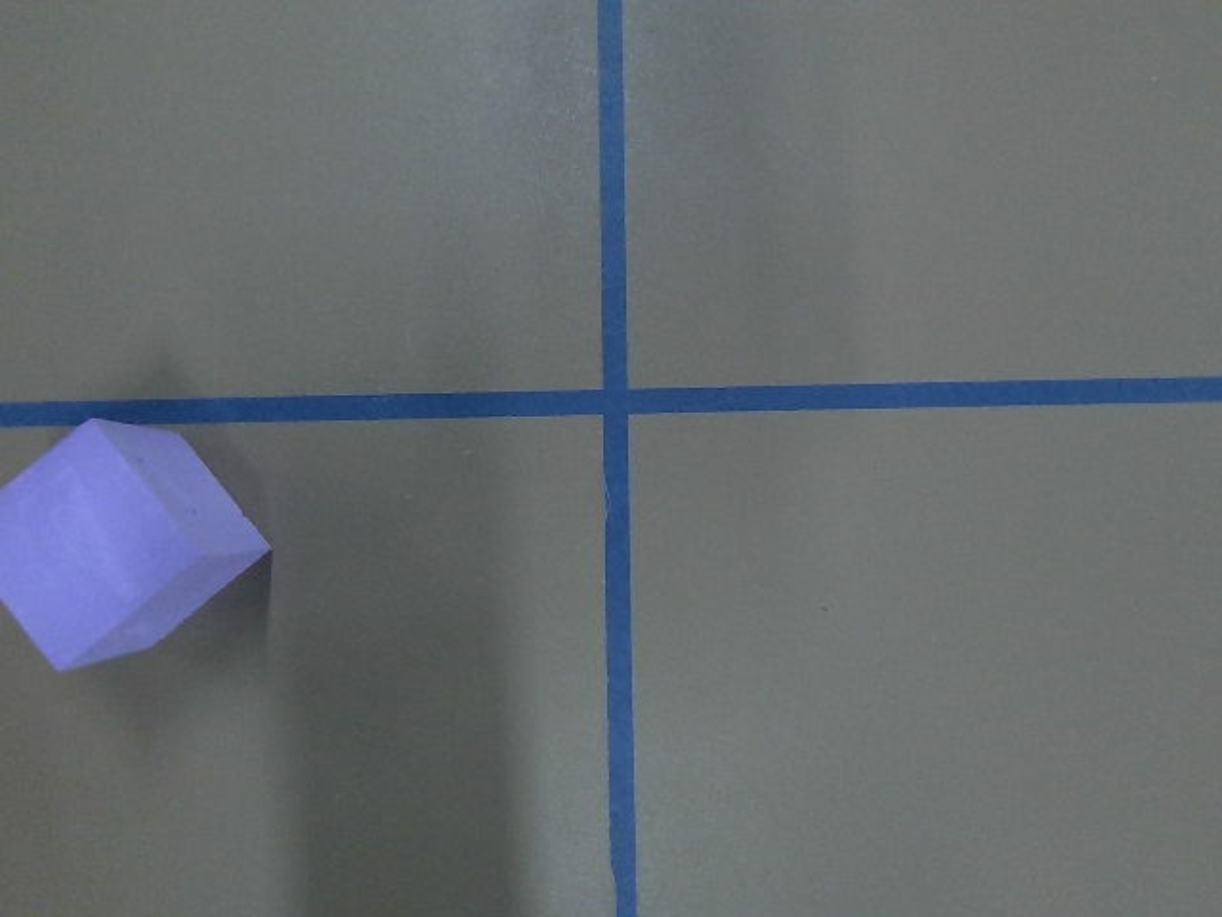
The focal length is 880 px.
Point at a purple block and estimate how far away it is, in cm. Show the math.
Pixel: (125, 539)
Edges: (13, 618), (205, 464)
Size in the image = √((205 - 13)² + (618 - 464)²) = 246 px
Real size ≈ 8.3 cm
Distance from the camera = focal length × real size / size in the image = 880 × 8.3 / 246 = 29.7 cm
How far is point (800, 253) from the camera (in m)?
0.355
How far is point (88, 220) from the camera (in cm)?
35.4
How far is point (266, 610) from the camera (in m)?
0.349
